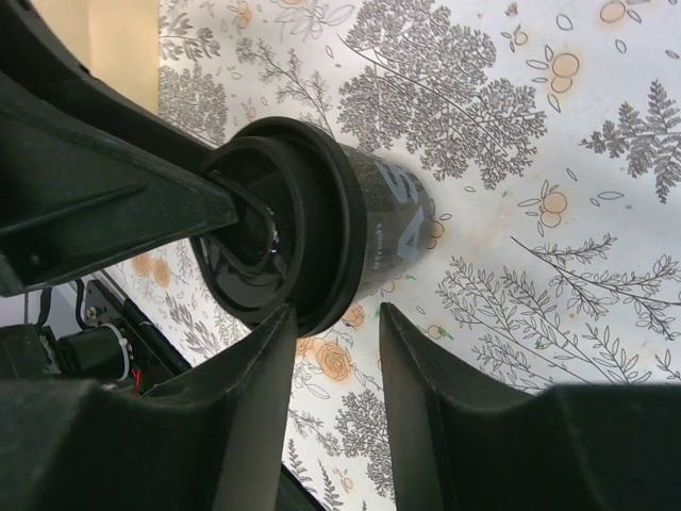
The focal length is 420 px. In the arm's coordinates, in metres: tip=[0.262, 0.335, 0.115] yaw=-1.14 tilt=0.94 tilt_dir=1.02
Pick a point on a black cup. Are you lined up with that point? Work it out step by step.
Black cup: pixel (334, 223)
Going straight down, the gripper lands at: (337, 313)
Gap right in the picture ≈ -0.002 m
Gap up in the picture ≈ 0.033 m
Picture right, in the arm's axes = (cos(yaw), sin(yaw)) = (cos(-1.14), sin(-1.14)) = (0.418, -0.909)
Picture up, in the arm's axes = (-sin(yaw), cos(yaw)) = (0.909, 0.418)
Move = gap right × picture right + gap up × picture up = -0.002 × (0.418, -0.909) + 0.033 × (0.909, 0.418) = (0.029, 0.016) m
Goal = tip + move = (0.262, 0.335) + (0.029, 0.016) = (0.291, 0.351) m
Length of the move = √(0.029² + 0.016²) = 0.033 m
Lined up (within 0.02 m)? 0.033 ≥ 0.02, so no
